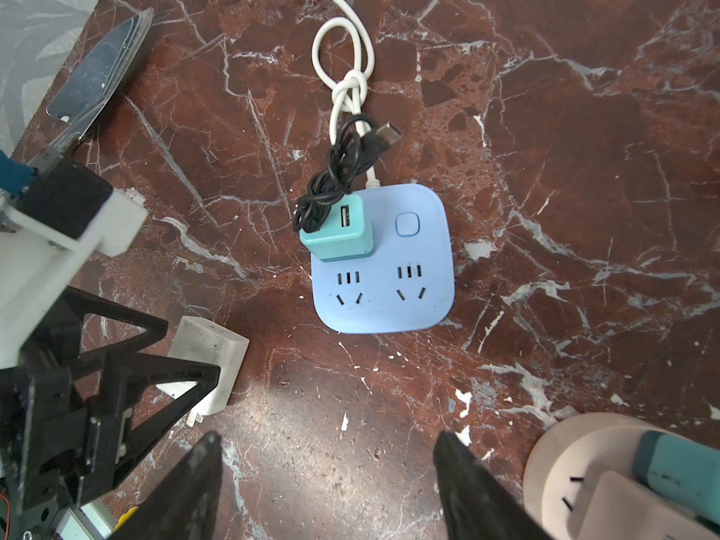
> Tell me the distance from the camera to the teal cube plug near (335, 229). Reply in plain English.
Somewhere near 6.9 inches.
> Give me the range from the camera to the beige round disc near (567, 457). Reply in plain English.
Looks like 7.2 inches.
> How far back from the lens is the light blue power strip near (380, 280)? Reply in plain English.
Approximately 8.4 inches.
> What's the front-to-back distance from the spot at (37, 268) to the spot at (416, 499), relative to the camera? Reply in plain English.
It's 3.5 inches deeper.
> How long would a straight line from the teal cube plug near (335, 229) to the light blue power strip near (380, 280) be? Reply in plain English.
About 2.2 inches.
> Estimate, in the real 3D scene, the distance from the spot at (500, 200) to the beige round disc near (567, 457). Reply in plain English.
Best guess: 6.2 inches.
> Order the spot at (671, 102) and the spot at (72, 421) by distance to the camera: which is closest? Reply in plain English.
The spot at (72, 421) is the nearer one.
